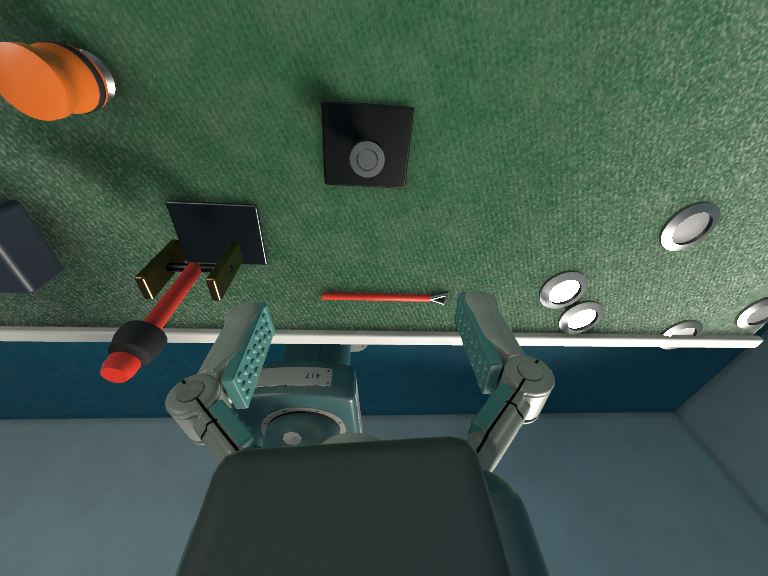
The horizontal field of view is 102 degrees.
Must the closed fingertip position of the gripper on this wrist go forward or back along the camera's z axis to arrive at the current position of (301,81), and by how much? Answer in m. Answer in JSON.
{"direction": "forward", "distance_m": 0.205}

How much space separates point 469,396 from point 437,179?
6.377 ft

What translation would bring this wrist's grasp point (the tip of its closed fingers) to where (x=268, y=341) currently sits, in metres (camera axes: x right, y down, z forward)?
(-0.035, 0.011, -0.005)

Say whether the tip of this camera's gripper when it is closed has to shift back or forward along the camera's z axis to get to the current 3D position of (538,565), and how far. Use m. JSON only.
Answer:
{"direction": "back", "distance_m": 0.074}

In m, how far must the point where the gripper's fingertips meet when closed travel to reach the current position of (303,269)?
0.365

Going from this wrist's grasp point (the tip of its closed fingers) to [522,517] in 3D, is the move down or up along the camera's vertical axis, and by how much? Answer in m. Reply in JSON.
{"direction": "down", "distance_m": 0.028}

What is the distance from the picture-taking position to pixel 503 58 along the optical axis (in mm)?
322

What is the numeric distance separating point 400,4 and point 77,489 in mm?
2545

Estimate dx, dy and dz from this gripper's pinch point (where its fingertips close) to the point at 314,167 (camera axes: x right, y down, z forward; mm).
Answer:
(-76, -154, 258)

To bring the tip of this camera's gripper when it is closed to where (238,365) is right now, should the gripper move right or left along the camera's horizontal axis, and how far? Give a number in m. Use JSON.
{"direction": "left", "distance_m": 0.035}

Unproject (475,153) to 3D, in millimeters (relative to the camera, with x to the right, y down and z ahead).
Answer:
(110, -162, 378)

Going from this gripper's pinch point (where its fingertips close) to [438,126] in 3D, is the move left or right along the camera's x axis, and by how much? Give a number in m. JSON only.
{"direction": "right", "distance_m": 0.070}

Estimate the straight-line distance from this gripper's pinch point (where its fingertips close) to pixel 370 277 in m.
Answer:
0.362

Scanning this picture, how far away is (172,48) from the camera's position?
0.303m

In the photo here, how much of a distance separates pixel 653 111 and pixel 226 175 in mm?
504

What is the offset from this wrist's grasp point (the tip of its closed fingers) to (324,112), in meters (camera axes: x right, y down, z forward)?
(-0.056, -0.197, 0.217)

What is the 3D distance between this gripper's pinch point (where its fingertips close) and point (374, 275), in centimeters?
36.1

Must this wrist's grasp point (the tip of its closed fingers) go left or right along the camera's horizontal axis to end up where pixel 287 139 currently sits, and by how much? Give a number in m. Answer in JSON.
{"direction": "left", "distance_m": 0.102}

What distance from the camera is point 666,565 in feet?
5.270

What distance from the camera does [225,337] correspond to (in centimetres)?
9.9
